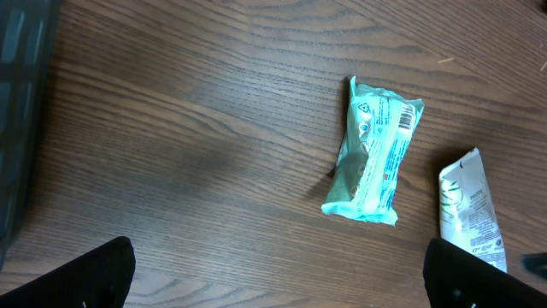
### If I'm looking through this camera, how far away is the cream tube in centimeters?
28.7 cm.

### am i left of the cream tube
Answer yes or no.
Yes.

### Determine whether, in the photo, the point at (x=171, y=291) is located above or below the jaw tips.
Below.

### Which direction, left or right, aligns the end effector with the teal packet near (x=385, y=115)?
Right.

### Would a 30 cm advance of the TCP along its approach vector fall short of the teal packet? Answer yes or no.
No.

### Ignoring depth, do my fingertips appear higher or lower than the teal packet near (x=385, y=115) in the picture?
Lower.

